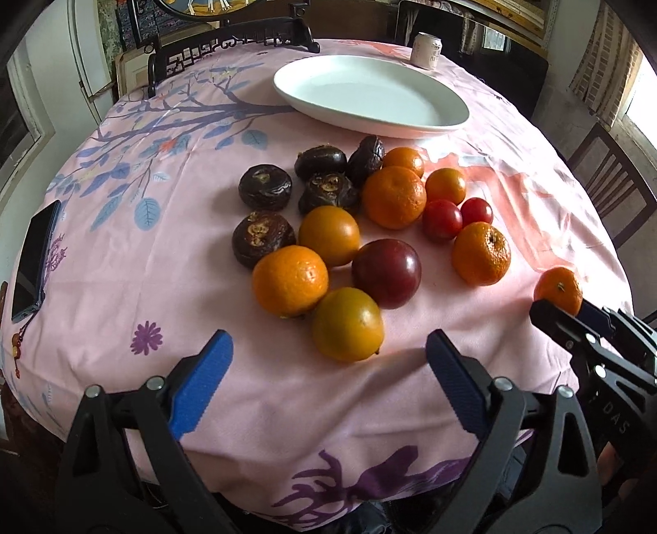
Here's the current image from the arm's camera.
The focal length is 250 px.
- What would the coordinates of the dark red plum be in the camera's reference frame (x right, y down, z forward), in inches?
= (1.2, 0.2, 5.1)
